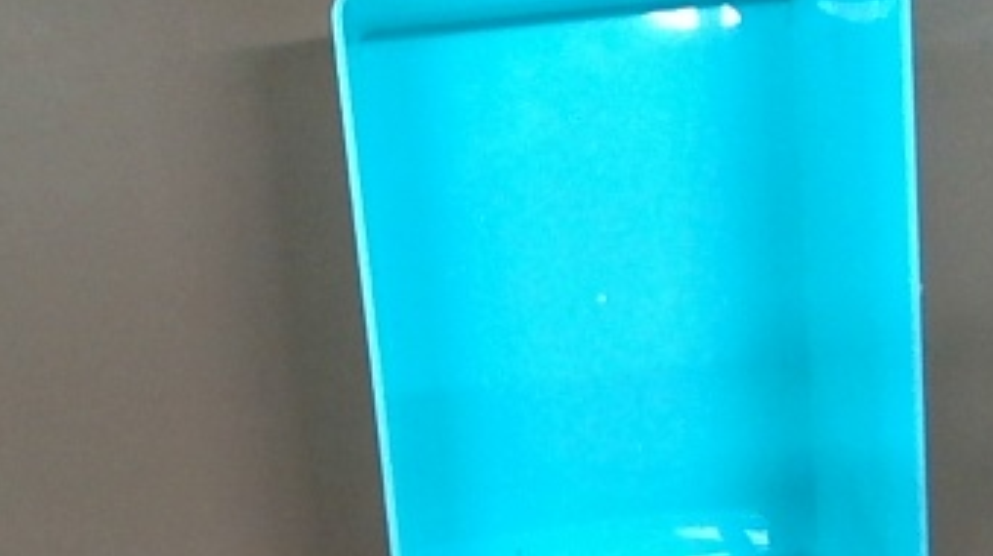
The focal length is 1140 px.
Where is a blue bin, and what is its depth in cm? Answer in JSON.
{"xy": [637, 182], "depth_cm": 57.6}
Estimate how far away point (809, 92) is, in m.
0.555
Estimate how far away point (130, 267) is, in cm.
57.5
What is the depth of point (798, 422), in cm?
59.6
